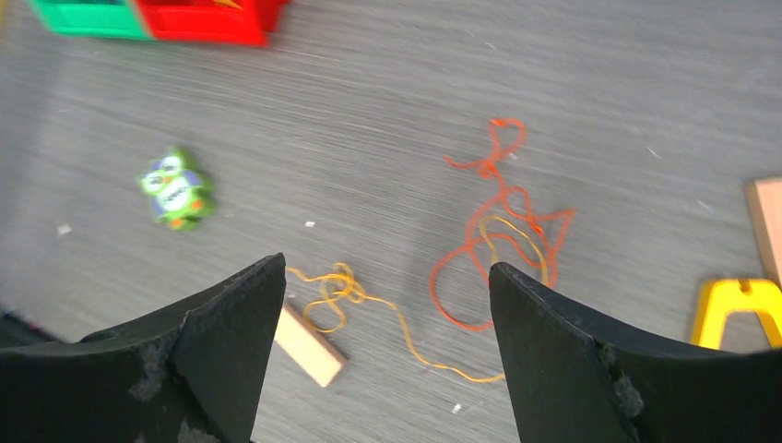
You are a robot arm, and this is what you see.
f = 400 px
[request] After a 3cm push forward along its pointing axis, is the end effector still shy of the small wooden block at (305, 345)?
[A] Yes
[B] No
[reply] [A]
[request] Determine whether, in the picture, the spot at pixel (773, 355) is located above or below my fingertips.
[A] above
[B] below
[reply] [B]
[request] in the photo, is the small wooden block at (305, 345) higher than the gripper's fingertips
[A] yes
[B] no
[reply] [B]
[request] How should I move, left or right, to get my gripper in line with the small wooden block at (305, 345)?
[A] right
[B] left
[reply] [B]
